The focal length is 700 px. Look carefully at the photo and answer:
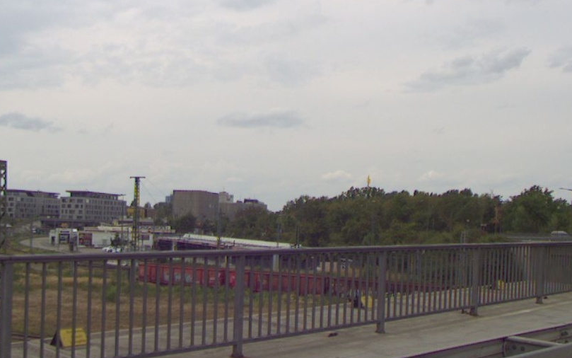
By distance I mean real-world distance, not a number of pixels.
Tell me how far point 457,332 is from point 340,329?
1433mm

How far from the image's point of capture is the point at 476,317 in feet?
31.7

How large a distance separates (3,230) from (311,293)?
59.6 ft

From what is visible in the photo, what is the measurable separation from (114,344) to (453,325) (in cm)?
4534

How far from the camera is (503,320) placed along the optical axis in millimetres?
9522

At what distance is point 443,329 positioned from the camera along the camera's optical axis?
8.69 metres

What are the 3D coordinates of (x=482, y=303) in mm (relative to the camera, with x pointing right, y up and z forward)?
(2782, -1729, 10274)

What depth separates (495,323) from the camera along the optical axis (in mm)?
9294

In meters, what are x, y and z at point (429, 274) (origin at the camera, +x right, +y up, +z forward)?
(1.80, -1.17, 9.08)

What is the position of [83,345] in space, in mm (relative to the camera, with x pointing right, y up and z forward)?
(-14847, -11755, 49771)

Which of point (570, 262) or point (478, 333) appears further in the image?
point (570, 262)

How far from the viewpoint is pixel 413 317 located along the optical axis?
9443 mm

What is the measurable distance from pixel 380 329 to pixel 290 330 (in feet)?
3.98

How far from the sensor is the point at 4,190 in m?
22.6

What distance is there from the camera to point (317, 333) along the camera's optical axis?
26.1 ft

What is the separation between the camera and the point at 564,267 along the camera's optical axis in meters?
12.5

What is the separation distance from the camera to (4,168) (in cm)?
2268

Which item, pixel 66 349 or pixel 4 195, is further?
pixel 66 349

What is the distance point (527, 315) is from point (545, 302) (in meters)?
1.72

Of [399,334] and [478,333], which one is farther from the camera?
[478,333]

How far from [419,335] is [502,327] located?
1.47 metres

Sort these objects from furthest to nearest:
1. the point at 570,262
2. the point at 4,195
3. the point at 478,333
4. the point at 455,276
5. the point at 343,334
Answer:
the point at 4,195 > the point at 570,262 > the point at 455,276 > the point at 478,333 > the point at 343,334

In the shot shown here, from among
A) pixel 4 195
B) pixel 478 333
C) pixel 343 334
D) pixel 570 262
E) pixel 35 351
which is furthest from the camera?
pixel 35 351
